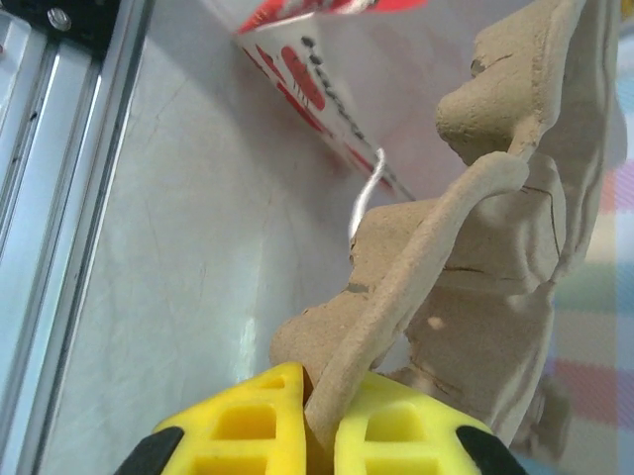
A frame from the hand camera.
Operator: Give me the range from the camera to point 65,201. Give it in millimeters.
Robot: Its depth is about 289 mm.
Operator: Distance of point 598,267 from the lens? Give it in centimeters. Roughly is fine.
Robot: Around 66 cm.
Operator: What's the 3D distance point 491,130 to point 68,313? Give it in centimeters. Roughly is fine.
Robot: ~30 cm
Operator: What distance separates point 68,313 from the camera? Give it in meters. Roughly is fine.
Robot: The camera is 0.29 m from point 68,313.
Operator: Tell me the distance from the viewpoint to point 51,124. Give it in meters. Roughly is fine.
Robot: 0.29 m, roughly.
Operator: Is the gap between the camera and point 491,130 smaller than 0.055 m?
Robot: Nope
